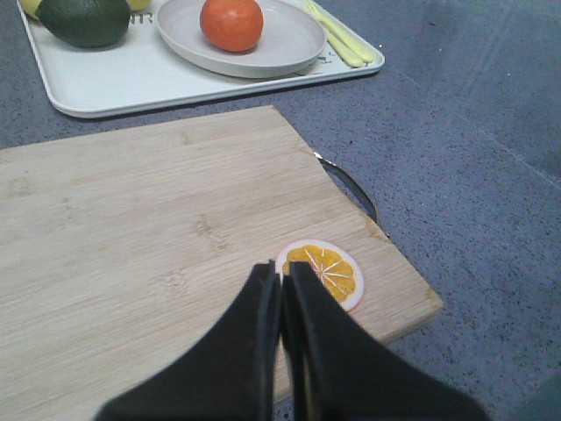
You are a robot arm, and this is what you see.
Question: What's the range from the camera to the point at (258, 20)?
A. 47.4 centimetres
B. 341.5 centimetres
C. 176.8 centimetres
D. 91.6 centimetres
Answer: A. 47.4 centimetres

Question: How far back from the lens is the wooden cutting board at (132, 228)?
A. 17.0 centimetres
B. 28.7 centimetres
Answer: B. 28.7 centimetres

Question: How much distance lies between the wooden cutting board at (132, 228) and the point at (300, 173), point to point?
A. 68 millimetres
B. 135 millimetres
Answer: B. 135 millimetres

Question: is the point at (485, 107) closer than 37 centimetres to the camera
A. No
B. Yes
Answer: A. No

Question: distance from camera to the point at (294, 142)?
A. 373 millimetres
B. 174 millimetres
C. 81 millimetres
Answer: A. 373 millimetres

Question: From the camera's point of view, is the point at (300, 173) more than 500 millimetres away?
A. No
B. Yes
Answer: A. No

